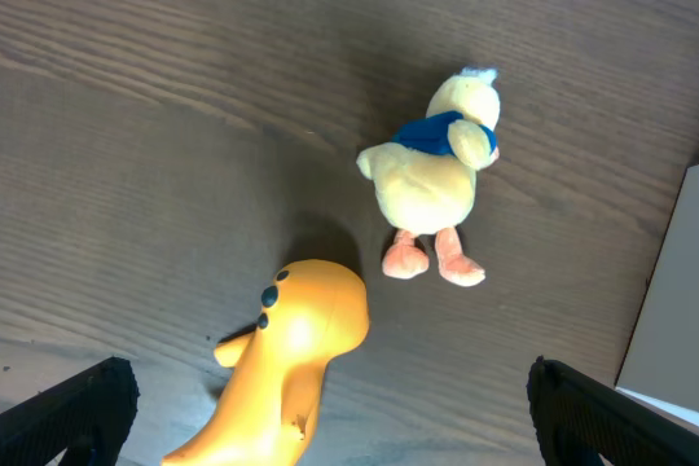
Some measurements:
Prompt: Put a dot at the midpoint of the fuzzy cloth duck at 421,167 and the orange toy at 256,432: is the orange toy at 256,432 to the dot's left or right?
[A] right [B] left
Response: [B]

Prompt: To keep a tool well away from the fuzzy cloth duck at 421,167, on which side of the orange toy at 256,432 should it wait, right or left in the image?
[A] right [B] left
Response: [B]

